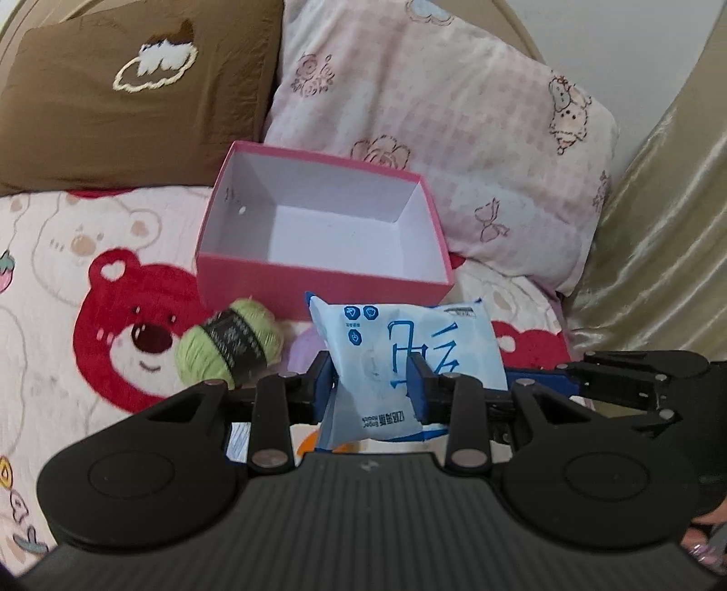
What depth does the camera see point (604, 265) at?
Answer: About 76cm
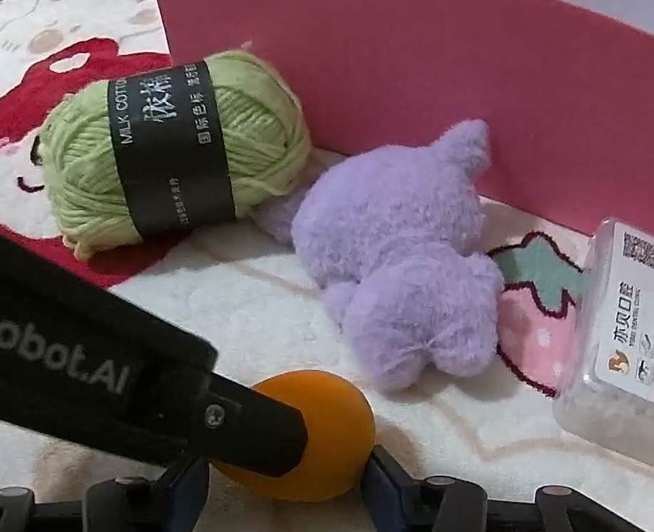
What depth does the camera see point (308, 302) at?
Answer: About 20cm
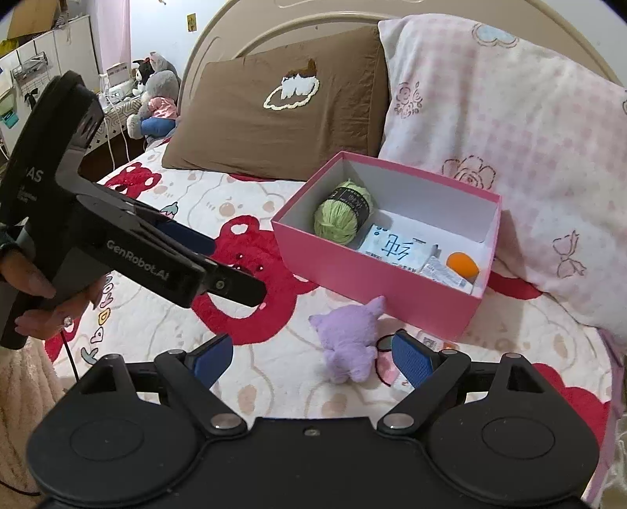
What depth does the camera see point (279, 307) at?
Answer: About 42cm
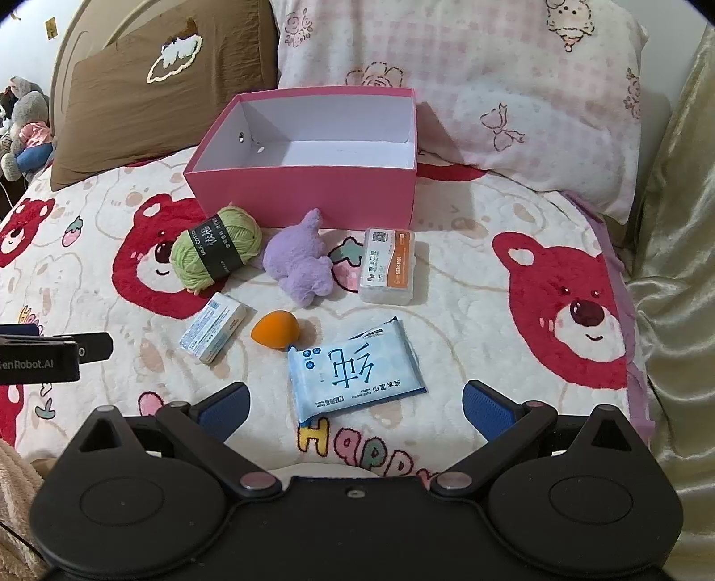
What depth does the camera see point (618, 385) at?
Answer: About 29cm
